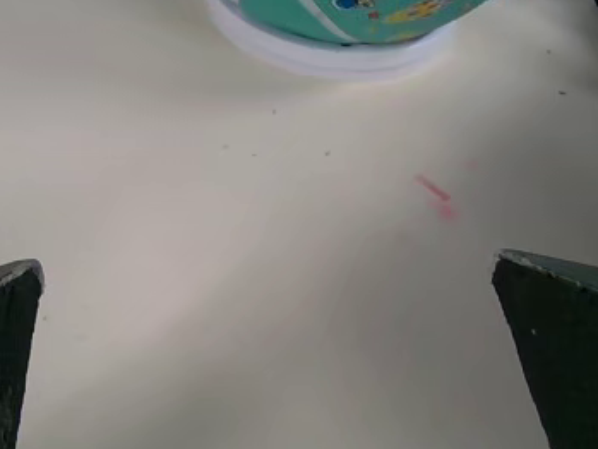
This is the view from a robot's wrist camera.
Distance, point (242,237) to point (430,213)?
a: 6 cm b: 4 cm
a
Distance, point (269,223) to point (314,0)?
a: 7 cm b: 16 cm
a
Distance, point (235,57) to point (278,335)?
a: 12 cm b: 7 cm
a
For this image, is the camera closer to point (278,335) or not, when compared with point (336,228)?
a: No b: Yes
b
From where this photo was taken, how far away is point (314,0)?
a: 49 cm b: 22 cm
b
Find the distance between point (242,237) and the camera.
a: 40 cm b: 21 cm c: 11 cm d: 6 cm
b
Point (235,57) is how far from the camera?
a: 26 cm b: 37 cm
a
